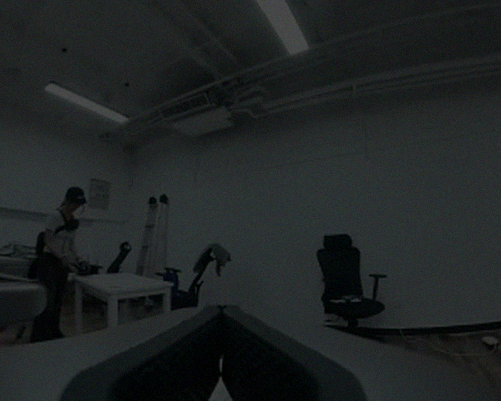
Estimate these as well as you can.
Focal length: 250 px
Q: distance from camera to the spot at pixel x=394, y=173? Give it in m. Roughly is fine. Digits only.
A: 2.8
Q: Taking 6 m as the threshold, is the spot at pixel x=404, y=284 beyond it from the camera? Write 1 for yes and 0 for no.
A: 0
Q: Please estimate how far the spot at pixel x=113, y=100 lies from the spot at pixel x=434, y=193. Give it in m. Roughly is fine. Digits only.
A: 4.6
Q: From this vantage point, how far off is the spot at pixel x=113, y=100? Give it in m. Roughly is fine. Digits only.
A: 3.5
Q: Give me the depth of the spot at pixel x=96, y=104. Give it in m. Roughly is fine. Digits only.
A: 2.7
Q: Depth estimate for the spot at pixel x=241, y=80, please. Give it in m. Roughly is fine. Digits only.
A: 2.6
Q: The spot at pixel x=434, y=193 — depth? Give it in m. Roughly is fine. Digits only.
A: 2.5
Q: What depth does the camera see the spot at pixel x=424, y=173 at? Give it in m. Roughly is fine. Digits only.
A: 2.6
